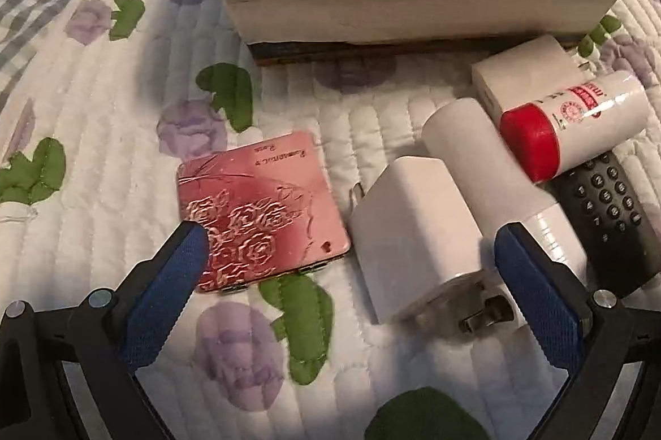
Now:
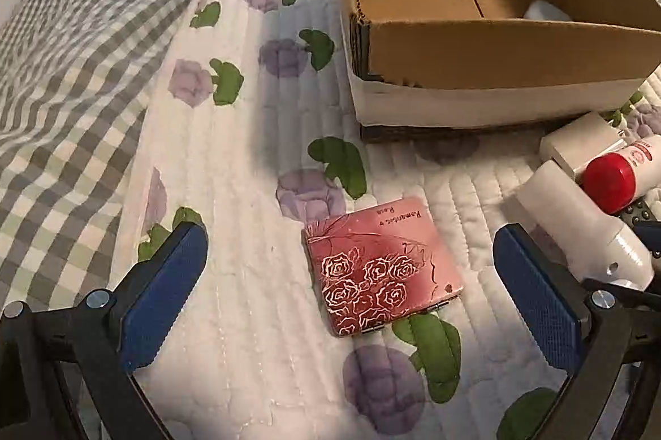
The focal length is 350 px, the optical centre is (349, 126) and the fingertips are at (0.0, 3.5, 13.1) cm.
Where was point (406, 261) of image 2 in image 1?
[279, 209]
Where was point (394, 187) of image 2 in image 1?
[284, 119]
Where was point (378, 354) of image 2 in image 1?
[239, 315]
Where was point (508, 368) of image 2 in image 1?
[389, 356]
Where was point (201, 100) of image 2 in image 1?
[96, 36]
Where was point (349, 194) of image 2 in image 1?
[233, 127]
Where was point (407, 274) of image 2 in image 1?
[278, 225]
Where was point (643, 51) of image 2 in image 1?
out of view
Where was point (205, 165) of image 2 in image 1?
[83, 98]
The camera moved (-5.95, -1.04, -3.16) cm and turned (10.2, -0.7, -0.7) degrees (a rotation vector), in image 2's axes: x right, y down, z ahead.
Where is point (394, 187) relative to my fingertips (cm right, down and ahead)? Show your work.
Match in image 1: (284, 119)
Lens distortion: small
With the camera's turn undone = (284, 119) rotated by (-10.2, 0.7, 0.7) degrees = (287, 181)
Shift in x = 287 - 394 = -107 px
Pixels from centre = 287 - 349 = -62 px
Depth = (focal length * move right - pixels from centre * move ahead) / shift = (350 * (-5.95) - (-62) * (-3.16)) / (-107) = (-2082.5 - 195.92) / (-107) = -2278.42 / (-107) = 21.3 cm
Right of the camera = (x - centre x) * depth / focal length = (394 - 349) * 21.3 / 350 = 2.7 cm
Down from the camera = (y - centre y) * depth / focal length = (187 - 126) * 21.3 / 350 = 3.7 cm
Offset = (right, down, depth) - fingertips = (2.7, 3.7, 21.3) - (0.0, 3.5, 13.1) = (2.7, 0.2, 8.2) cm
Is that point where the fingertips would close? no
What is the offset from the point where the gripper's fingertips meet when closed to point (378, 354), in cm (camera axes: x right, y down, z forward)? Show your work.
Match in image 1: (239, 315)
Lens distortion: too large to triangulate
Depth: about 13.9 cm
Right of the camera: about 1.4 cm
Down from the camera: about 10.8 cm
Offset = (right, down, depth) - fingertips = (1.4, 10.8, 13.9) - (0.0, 3.5, 13.1) = (1.4, 7.3, 0.8) cm
Is that point where the fingertips would close? no
